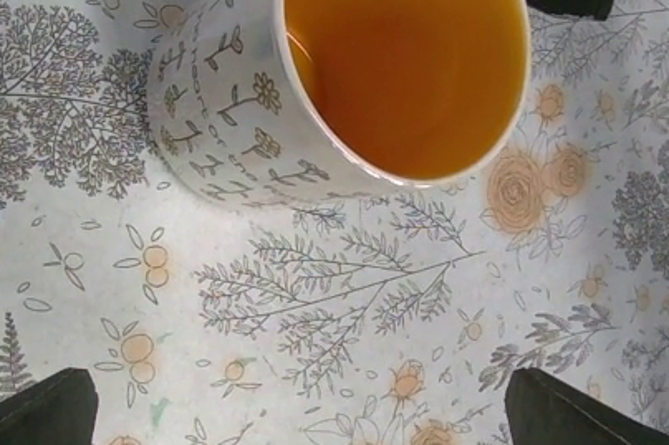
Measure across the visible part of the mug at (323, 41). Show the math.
Real size: about 13.0 cm
Opposite edges: (151, 61), (528, 19)
Size in the image = sqrt((528 - 151)^2 + (61 - 19)^2) = 379 px
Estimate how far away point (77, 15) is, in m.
0.265
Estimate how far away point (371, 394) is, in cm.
33.4
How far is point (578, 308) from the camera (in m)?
0.400
